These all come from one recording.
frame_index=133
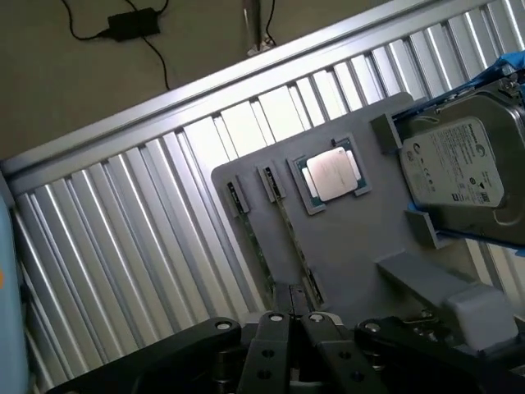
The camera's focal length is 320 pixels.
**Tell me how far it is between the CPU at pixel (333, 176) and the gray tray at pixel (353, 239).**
6.5cm

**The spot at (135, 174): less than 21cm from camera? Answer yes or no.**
no

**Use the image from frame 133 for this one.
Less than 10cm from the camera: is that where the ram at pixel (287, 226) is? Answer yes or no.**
no

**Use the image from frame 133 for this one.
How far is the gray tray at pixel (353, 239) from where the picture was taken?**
31.2cm

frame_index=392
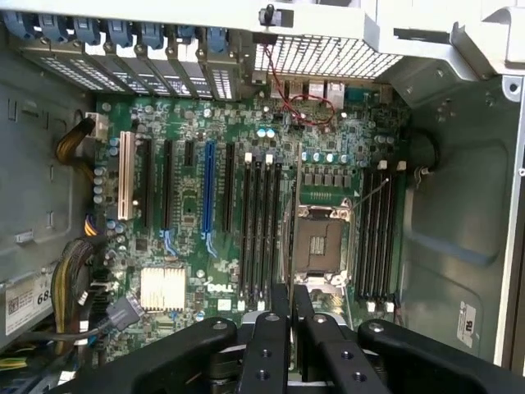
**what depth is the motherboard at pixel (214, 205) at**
33.3cm

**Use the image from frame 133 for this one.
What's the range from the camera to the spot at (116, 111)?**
115.6cm

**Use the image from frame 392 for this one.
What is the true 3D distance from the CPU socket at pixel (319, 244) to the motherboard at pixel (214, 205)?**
11.7cm

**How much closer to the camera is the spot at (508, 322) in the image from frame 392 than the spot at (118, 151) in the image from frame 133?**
10.5cm

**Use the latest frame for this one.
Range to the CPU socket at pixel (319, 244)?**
34.2cm

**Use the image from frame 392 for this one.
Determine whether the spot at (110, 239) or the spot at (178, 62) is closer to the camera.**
the spot at (178, 62)

